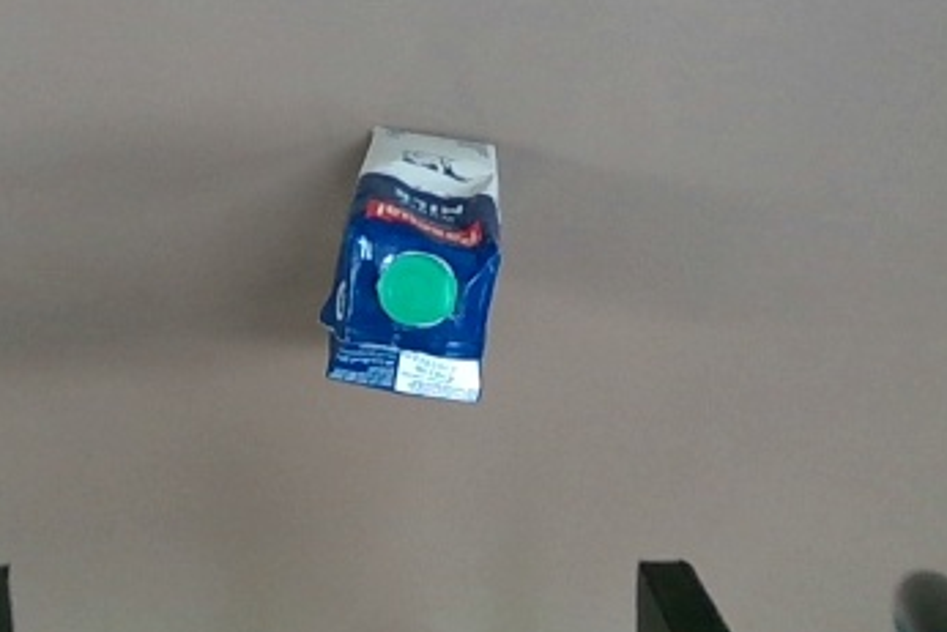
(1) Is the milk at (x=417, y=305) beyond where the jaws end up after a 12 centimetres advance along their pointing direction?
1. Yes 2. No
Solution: 1
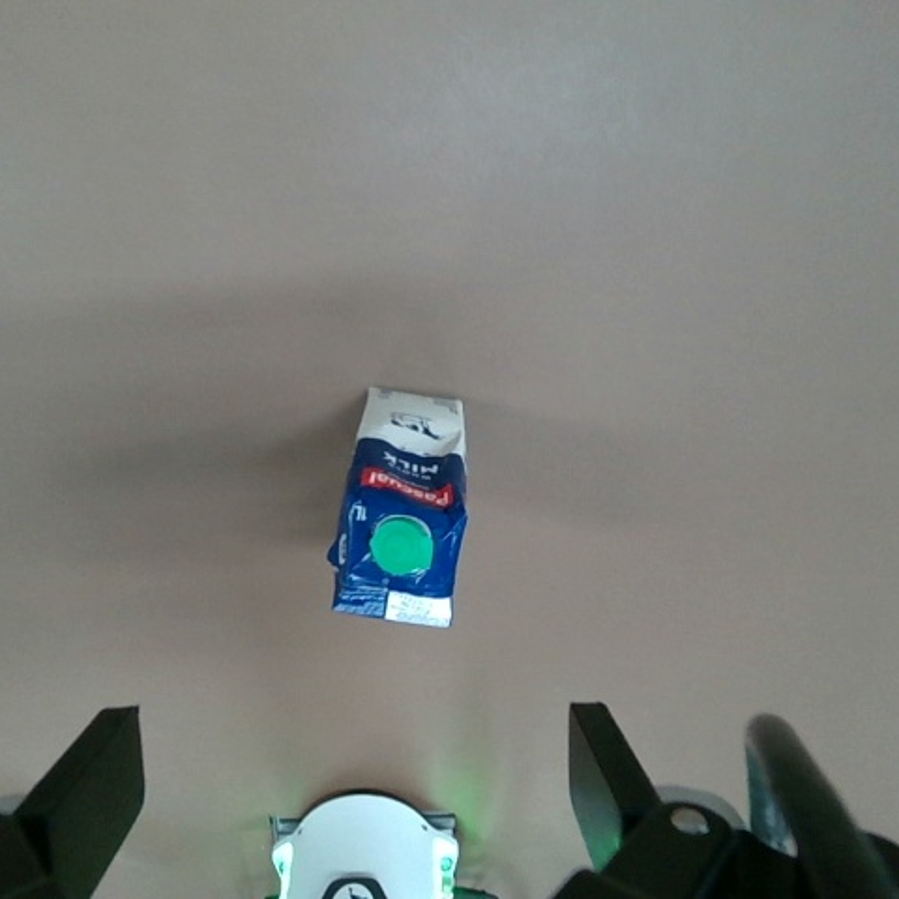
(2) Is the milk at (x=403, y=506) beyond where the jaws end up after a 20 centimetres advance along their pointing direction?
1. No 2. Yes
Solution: 2
